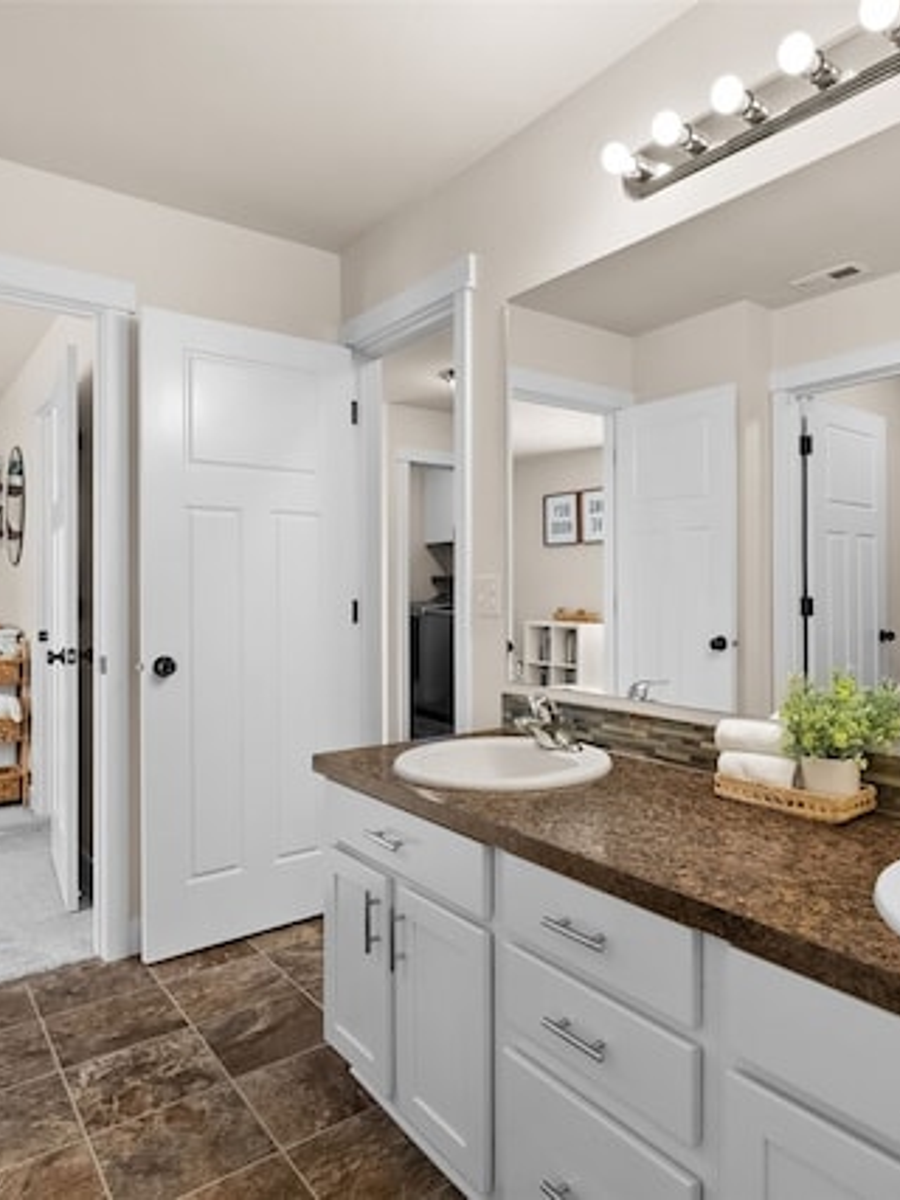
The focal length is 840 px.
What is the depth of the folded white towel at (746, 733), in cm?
163.4
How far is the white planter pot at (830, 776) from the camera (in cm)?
145.2
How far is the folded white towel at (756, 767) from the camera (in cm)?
155.4
